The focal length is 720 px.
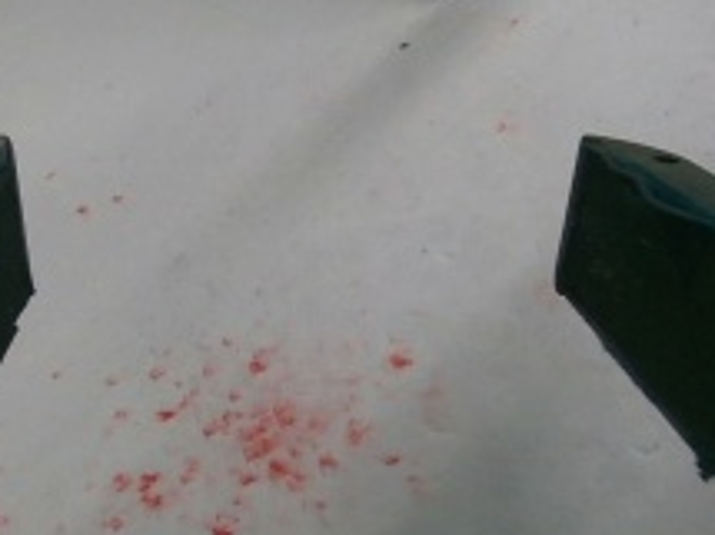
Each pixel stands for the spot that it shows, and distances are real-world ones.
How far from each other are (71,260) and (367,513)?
0.112 metres

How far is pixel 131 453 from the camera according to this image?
0.162 m

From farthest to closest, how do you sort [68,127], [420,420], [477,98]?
[68,127] > [477,98] > [420,420]

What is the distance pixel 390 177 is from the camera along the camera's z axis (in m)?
0.184

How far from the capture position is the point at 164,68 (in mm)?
234

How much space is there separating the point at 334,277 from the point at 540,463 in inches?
2.40

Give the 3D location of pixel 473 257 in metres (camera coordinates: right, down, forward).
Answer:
(0.025, -0.002, 0.166)

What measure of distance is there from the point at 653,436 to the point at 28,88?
229 millimetres

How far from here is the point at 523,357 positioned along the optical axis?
0.152m

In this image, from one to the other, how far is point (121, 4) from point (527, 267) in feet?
0.622

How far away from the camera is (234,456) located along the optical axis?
0.511 ft

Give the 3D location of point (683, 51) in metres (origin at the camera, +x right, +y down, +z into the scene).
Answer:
(0.077, -0.052, 0.180)

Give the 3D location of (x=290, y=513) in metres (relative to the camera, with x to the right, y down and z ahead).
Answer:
(-0.014, 0.049, 0.147)

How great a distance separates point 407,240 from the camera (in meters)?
0.173

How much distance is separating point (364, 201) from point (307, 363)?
0.045 m

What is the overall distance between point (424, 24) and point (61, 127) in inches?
4.88

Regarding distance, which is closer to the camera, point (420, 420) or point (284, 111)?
point (420, 420)

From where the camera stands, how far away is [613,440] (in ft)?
0.458

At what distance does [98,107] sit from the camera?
23.3 cm

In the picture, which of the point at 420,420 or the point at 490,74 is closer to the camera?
the point at 420,420

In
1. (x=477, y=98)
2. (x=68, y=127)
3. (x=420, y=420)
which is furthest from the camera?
(x=68, y=127)

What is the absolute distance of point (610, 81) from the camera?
182 mm

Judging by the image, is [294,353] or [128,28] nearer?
[294,353]
